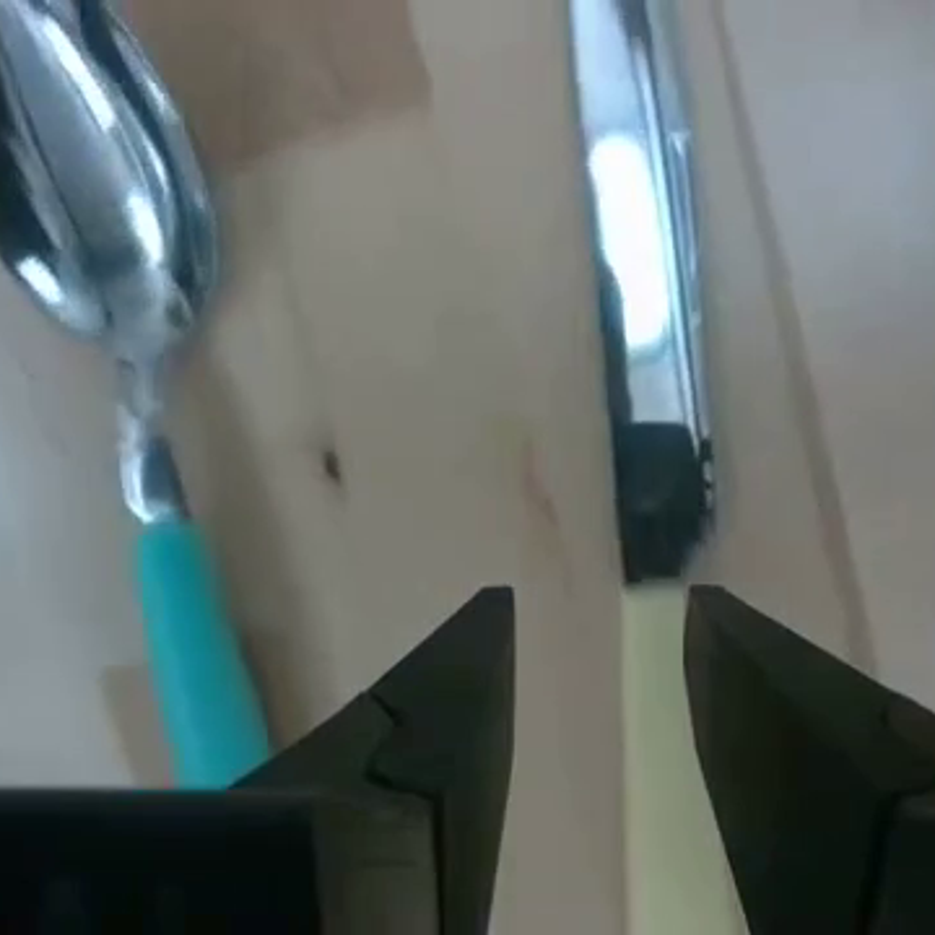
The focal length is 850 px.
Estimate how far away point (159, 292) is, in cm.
13.0
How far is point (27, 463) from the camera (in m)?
0.147
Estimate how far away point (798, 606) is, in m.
0.133
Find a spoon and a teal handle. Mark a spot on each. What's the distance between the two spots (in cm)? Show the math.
Spoon: pixel (76, 151), depth ≈ 12.3 cm
Teal handle: pixel (201, 676), depth ≈ 13.6 cm
Difference across the image ≈ 8.1 cm
Depth difference = 13.6 - 12.3 = 1.3 cm
Distance = sqrt(difference across the image^2 + depth difference^2) = sqrt(8.1^2 + 1.3^2) = 8.2 cm
